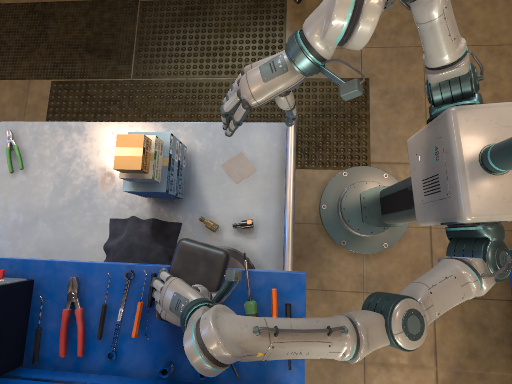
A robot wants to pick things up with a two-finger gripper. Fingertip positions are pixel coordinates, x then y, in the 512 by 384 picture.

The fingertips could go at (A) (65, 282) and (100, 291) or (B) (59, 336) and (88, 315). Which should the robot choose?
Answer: B

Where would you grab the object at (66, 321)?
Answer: [[60, 315], [89, 315]]

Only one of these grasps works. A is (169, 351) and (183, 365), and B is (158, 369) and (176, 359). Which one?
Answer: B

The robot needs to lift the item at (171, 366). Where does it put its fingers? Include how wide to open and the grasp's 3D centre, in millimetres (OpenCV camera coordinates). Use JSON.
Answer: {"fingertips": [[161, 359], [175, 374]], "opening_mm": 43, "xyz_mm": [-187, 375, 645]}

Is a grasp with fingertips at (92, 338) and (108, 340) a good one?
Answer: No

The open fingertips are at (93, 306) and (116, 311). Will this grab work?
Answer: Yes

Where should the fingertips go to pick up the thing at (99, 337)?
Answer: [[94, 319], [110, 321]]

